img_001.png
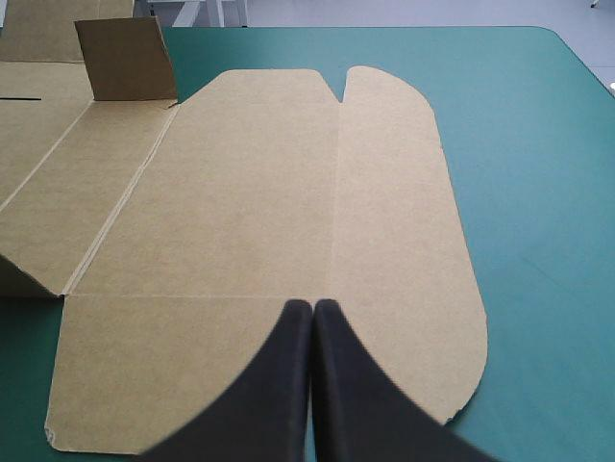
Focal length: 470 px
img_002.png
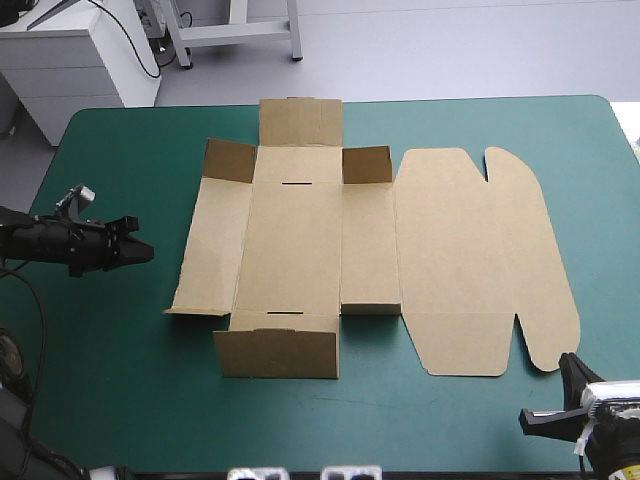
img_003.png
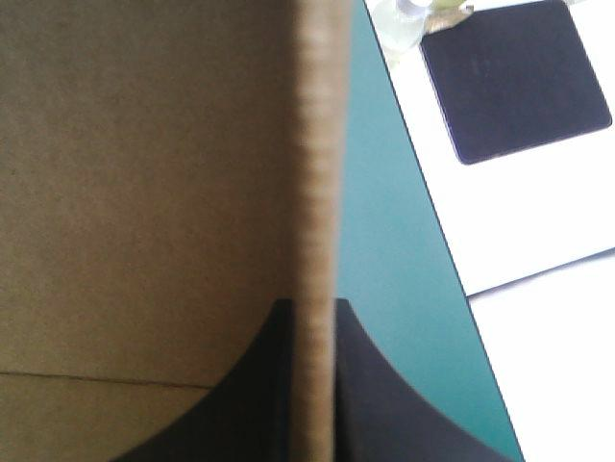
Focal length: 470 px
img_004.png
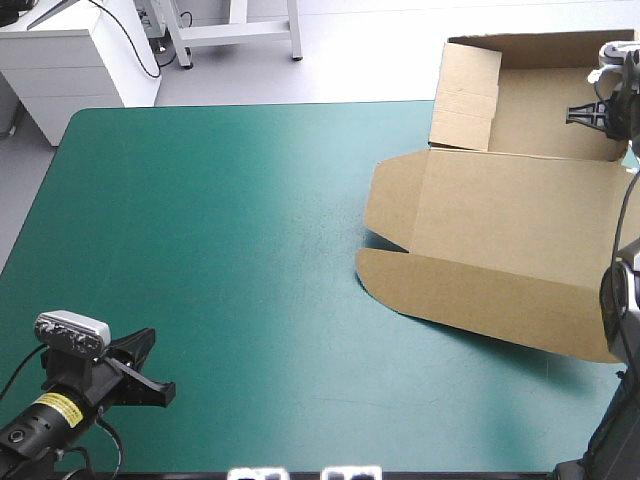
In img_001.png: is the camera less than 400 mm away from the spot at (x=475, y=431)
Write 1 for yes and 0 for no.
1

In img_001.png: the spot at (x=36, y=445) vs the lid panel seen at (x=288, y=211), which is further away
The lid panel seen at (x=288, y=211), I'd say.

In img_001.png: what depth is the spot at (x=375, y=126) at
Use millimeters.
About 396 mm from the camera.

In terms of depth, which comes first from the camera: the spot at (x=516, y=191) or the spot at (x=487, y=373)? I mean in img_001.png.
the spot at (x=487, y=373)

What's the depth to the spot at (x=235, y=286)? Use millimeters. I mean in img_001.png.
I'd say 271 mm.

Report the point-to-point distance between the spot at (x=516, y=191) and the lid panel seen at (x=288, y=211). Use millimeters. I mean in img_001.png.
Estimated: 165 mm.

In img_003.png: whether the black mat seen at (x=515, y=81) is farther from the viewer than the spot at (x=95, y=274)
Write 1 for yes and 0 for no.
1

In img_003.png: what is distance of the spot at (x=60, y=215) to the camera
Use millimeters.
Around 174 mm.

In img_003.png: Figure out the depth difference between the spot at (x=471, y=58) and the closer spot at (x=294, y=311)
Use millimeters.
It's 311 mm deeper.

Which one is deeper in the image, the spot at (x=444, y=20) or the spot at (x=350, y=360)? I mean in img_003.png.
It's the spot at (x=444, y=20).

